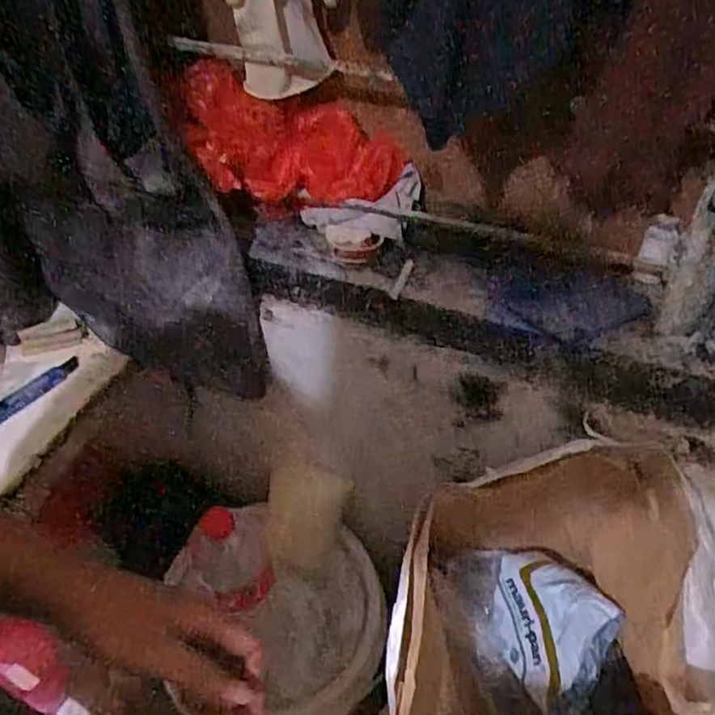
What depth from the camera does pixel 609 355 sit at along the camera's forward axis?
1.973 feet

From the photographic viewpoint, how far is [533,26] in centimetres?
31.9

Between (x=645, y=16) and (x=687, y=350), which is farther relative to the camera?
(x=687, y=350)

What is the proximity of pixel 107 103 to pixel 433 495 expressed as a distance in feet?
1.89

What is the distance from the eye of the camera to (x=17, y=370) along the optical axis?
0.74 metres

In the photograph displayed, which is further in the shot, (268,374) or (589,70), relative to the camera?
(268,374)

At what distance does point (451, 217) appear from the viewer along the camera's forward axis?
644mm

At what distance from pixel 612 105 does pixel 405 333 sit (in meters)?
0.29

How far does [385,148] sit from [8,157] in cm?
38.0

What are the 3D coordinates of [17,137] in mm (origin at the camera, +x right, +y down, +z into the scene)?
(-333, -216, 630)

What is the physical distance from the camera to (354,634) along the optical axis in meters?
0.93

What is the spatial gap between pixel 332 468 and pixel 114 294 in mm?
349

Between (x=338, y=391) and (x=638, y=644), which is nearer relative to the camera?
(x=638, y=644)

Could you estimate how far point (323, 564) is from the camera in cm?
92.7

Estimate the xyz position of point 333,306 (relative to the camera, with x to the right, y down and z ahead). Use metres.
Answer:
(-0.026, -0.055, 0.698)

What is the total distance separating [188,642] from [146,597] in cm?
3.7

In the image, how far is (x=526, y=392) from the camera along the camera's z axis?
26.02 inches

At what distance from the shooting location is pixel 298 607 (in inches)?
36.62

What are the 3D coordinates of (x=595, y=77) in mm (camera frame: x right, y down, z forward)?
(163, -191, 439)

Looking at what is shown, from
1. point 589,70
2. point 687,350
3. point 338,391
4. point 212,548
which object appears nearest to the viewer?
point 589,70

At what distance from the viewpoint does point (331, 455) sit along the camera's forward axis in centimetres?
83.4

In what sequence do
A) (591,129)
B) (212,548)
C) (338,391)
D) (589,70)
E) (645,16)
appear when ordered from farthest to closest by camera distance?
(338,391) > (212,548) > (591,129) > (589,70) > (645,16)

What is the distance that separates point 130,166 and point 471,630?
0.65 m
